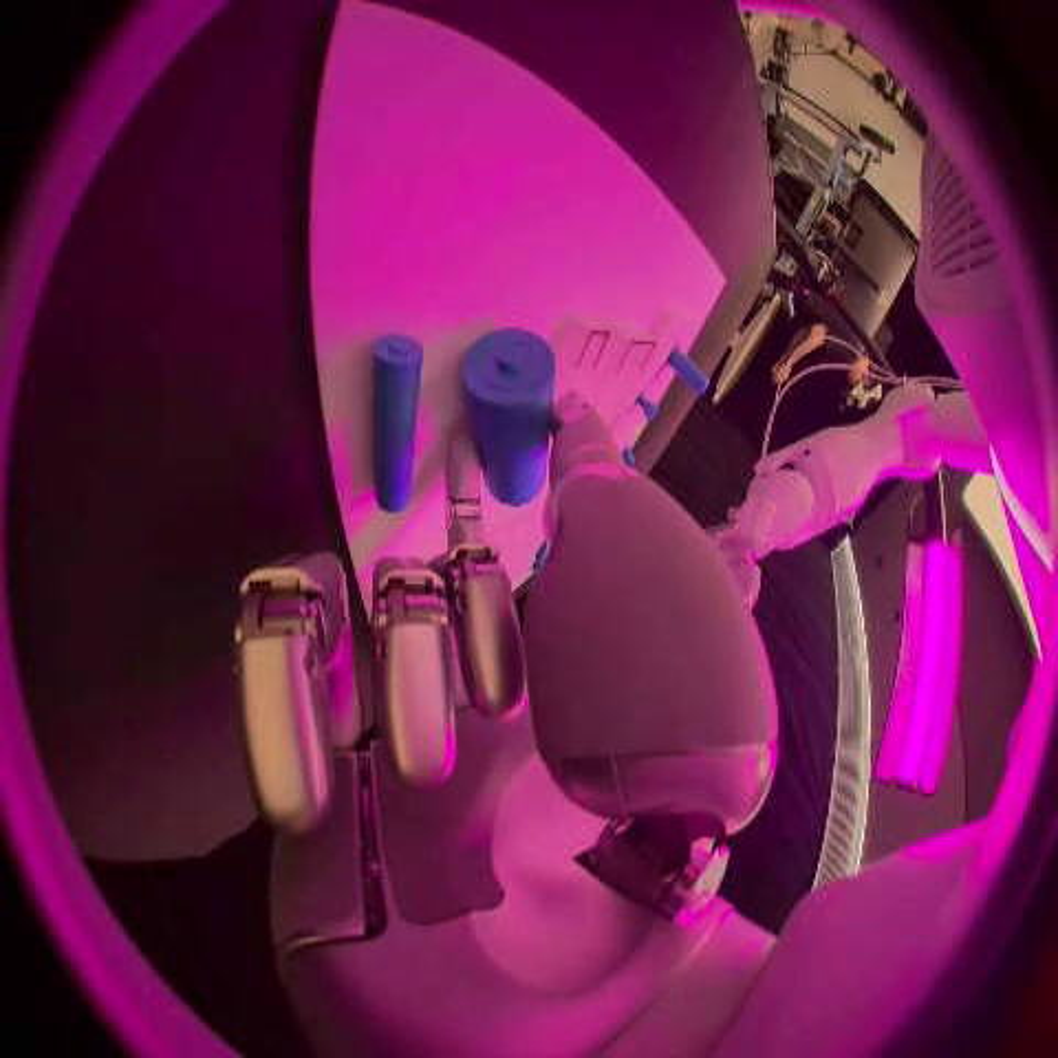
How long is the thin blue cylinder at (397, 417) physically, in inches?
approx. 2 inches

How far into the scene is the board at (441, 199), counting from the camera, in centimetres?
approx. 6 centimetres

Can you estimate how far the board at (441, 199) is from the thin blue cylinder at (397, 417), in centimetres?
approx. 5 centimetres

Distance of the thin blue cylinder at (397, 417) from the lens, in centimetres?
approx. 8 centimetres

